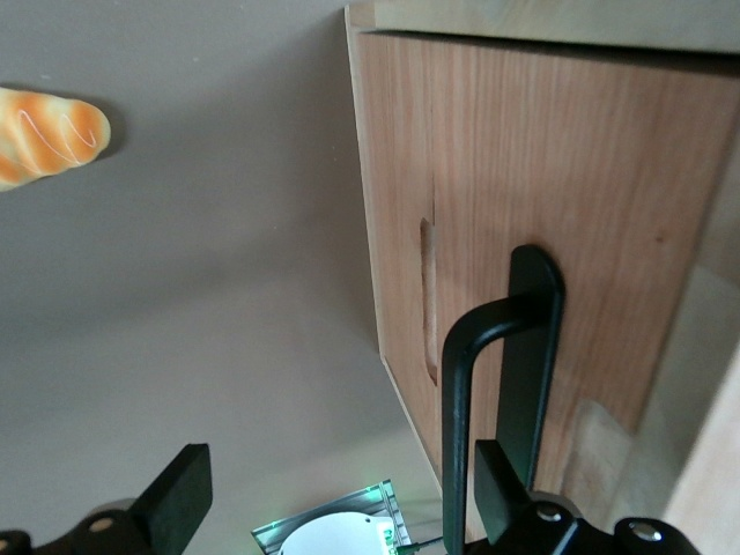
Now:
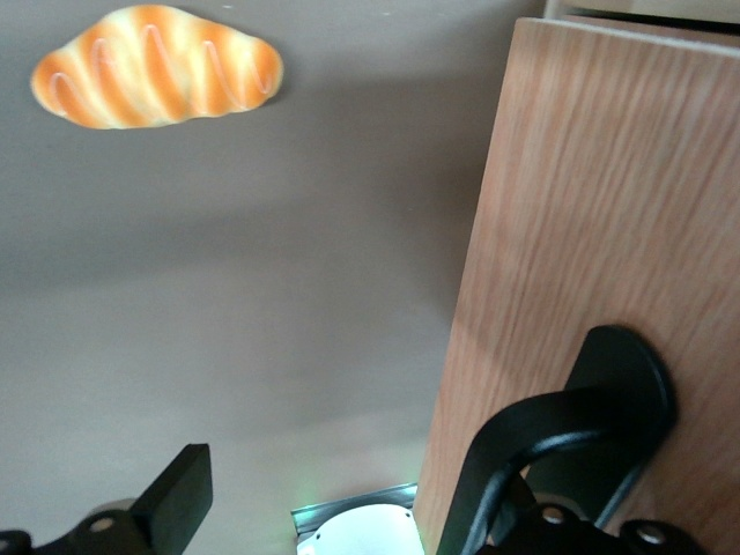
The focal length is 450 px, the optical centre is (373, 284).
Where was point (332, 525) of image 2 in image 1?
[294, 537]
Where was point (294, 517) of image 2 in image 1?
[256, 538]
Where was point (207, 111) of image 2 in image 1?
[42, 171]
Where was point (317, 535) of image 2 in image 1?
[281, 551]
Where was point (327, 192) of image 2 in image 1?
[192, 224]
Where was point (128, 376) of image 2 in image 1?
[51, 422]
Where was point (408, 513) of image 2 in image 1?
[368, 519]
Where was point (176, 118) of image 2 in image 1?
[16, 181]
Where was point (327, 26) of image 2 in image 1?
[145, 77]
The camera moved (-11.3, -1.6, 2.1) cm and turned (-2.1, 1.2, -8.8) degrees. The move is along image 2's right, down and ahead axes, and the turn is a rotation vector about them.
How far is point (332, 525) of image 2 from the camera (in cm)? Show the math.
In image 1: (294, 537)
Lens distortion: small
Corrected for the turn = (294, 537) rotated by (2.1, -1.2, 8.8) degrees = (250, 501)
Disparity in x = 250 - 332 = -82 px
Pixels from centre = 250 - 373 = -123 px
Depth = (focal length * move right - pixels from centre * move ahead) / disparity = (450 * (-11.3) - (-123) * 2.1) / (-82) = (-5085 - (-258.3)) / (-82) = -4826.7 / (-82) = 58.9 cm
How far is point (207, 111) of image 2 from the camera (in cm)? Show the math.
In image 1: (42, 171)
Lens distortion: small
Corrected for the turn = (42, 171) rotated by (2.1, -1.2, 8.8) degrees = (46, 100)
Disparity in x = 46 - 207 = -161 px
Pixels from centre = 46 - 373 = -327 px
Depth = (focal length * move right - pixels from centre * move ahead) / disparity = (450 * (-11.3) - (-327) * 2.1) / (-161) = (-5085 - (-686.7)) / (-161) = -4398.3 / (-161) = 27.3 cm
